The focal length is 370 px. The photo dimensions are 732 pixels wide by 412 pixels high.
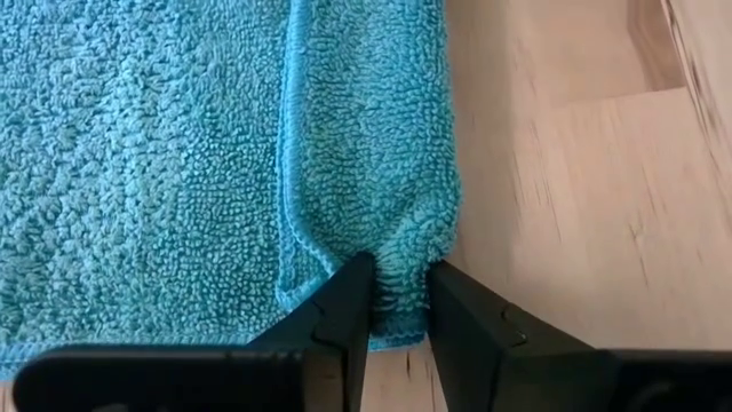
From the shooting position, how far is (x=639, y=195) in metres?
0.107

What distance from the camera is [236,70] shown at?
0.379 ft

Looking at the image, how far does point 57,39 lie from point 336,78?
94 mm

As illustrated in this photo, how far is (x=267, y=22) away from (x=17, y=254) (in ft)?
0.341

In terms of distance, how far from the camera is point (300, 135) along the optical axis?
0.356 ft

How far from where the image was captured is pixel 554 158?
109 millimetres

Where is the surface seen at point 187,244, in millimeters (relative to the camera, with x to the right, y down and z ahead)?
(-53, 10, 108)

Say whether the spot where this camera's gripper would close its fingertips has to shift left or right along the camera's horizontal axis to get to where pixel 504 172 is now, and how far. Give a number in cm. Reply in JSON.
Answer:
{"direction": "right", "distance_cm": 3.0}

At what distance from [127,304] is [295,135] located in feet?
0.230

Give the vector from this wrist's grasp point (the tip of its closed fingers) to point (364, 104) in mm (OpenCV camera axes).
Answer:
(-12, -50, 0)

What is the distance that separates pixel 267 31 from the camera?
0.117m

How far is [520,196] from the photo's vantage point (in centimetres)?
10.8

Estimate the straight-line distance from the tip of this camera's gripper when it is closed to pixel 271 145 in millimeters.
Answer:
55

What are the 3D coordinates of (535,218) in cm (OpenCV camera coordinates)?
(4.8, 0.2, 10.7)

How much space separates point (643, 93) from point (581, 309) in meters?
0.068

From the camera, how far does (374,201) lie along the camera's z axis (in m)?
0.104

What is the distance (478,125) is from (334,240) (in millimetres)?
55

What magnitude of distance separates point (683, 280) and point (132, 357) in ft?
0.430

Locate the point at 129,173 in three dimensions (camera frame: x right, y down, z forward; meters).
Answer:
(-0.074, -0.011, 0.113)

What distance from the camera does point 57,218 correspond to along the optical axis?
4.41 inches

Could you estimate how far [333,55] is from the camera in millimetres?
112
